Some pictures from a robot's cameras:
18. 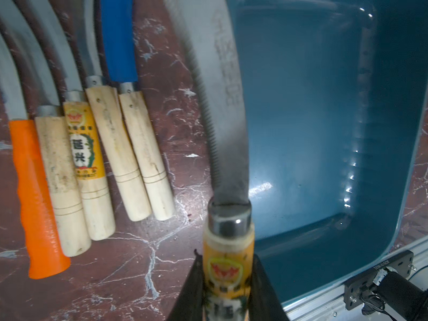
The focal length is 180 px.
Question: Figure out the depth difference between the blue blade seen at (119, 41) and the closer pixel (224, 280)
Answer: approximately 100 millimetres

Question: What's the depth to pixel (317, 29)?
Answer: approximately 216 millimetres

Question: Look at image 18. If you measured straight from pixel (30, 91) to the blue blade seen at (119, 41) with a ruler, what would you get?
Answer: approximately 88 millimetres

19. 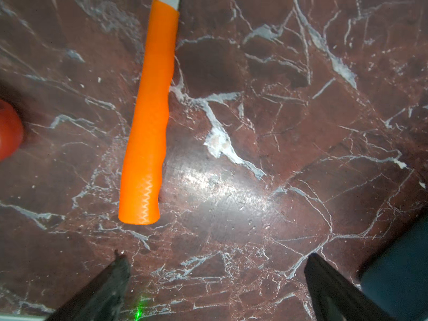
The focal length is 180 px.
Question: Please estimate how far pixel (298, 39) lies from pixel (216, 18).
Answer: approximately 60 millimetres

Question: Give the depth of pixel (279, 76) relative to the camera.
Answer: approximately 137 millimetres

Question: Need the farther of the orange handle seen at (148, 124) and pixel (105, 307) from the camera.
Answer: the orange handle seen at (148, 124)

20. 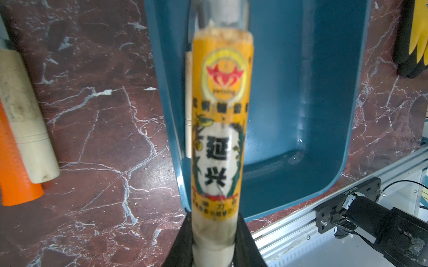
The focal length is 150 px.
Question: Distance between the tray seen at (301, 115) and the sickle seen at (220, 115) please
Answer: approximately 271 millimetres

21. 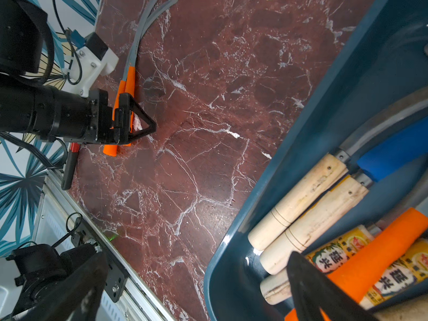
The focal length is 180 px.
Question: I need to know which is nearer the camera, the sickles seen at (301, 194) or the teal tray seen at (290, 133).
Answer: the teal tray

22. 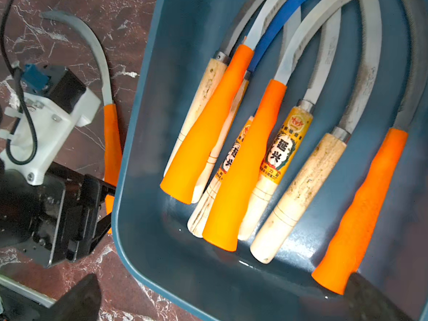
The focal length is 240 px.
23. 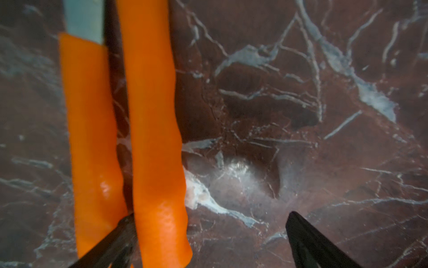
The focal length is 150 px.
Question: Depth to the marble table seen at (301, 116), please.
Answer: approximately 79 millimetres

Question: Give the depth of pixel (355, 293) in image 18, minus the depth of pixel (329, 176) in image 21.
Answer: 170 millimetres

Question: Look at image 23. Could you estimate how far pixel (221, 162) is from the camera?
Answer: approximately 88 millimetres

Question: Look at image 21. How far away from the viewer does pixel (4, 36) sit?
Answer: approximately 136 millimetres

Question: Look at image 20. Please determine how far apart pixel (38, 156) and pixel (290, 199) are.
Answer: approximately 309 millimetres

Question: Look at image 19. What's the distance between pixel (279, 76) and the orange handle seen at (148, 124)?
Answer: approximately 102 millimetres

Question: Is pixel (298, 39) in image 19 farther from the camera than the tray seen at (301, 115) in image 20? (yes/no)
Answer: no

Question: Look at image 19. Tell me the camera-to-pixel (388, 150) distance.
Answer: approximately 177 millimetres

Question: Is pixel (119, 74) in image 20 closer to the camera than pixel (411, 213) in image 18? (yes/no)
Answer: yes

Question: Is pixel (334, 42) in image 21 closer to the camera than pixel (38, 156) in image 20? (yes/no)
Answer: no

